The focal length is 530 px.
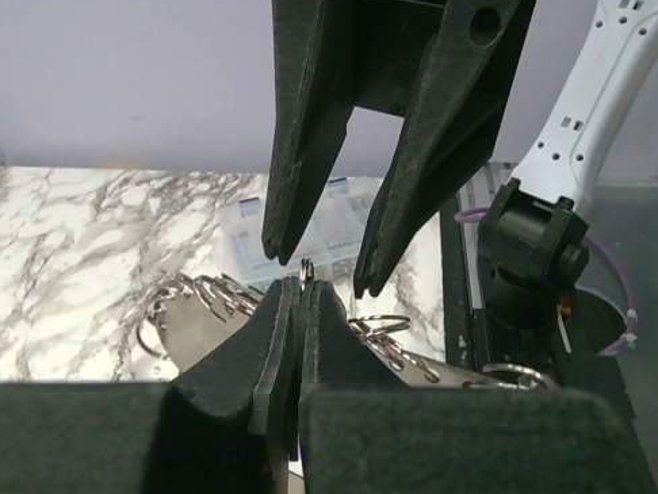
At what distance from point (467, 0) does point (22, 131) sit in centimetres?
90.2

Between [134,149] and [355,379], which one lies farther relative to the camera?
[134,149]

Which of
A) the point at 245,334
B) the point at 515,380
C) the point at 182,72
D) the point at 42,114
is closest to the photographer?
the point at 245,334

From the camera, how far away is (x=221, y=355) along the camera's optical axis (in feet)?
0.301

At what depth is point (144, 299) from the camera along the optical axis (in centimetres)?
59.1

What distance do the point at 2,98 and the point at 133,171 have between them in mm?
236

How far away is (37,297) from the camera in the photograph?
23.74 inches

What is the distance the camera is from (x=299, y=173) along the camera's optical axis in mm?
163

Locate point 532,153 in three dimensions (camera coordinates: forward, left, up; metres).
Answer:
(0.449, -0.174, 0.080)

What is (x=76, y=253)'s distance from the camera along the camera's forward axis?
664 millimetres

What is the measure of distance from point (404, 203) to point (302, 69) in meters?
0.049

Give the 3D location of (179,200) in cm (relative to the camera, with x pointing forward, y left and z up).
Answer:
(74.9, 21.2, 6.5)

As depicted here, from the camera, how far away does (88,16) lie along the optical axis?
0.717m

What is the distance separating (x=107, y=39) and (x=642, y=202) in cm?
76.4

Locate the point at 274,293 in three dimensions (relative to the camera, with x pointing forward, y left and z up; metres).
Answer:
(0.131, 0.013, -0.011)

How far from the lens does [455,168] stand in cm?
17.7

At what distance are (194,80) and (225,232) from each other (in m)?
0.266

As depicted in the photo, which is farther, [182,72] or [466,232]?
[182,72]

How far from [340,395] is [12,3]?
0.885m

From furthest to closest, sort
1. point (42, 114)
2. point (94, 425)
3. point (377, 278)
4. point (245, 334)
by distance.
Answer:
point (42, 114) → point (377, 278) → point (245, 334) → point (94, 425)

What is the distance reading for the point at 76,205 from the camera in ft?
2.474

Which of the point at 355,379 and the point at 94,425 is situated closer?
the point at 94,425

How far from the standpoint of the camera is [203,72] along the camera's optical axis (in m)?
0.745
